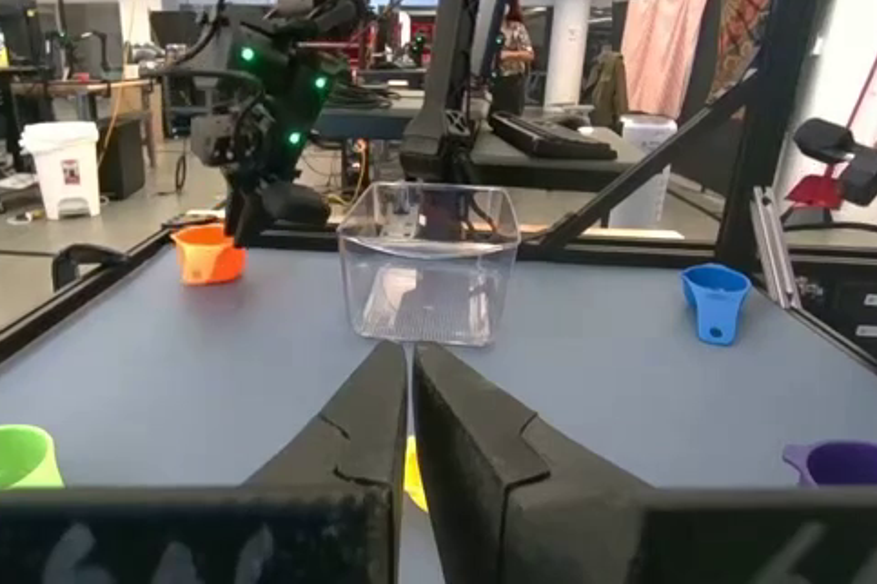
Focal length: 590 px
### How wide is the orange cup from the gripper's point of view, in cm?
Around 7.3 cm, I'd say.

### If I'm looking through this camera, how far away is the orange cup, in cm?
The depth is 65.9 cm.

